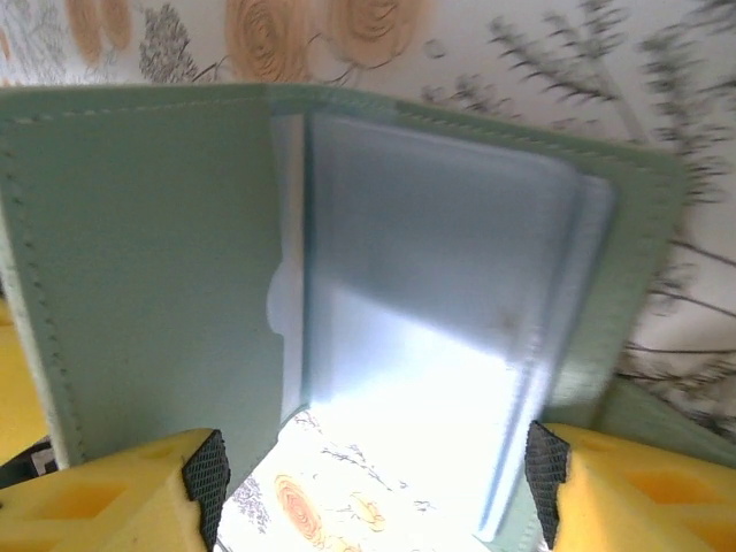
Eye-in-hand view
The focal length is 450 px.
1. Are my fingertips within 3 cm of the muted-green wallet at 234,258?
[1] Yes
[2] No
2
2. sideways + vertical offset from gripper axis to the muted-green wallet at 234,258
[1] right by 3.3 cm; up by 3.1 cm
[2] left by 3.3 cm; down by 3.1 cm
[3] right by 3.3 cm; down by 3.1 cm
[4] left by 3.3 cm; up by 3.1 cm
4
